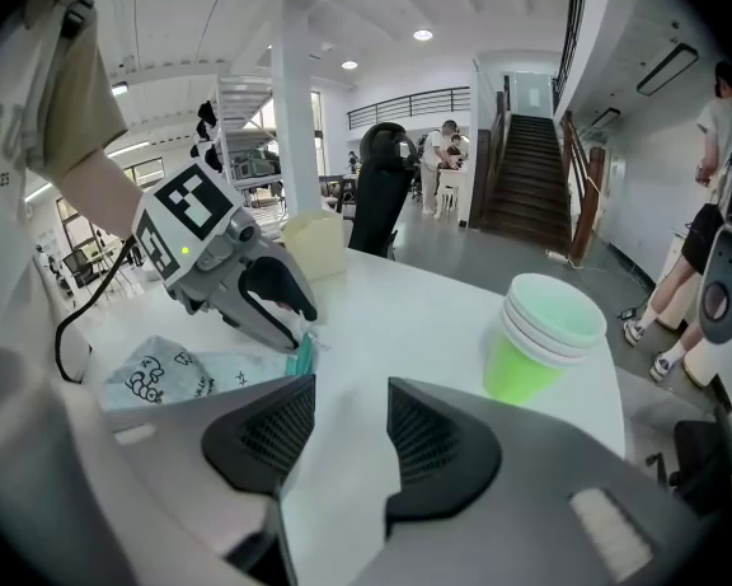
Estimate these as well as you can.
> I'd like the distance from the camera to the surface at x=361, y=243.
About 74.6cm from the camera.
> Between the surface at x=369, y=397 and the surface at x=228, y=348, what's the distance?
Roughly 17.7cm in a straight line.
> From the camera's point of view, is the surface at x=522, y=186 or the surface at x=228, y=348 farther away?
The surface at x=522, y=186 is the farther one.
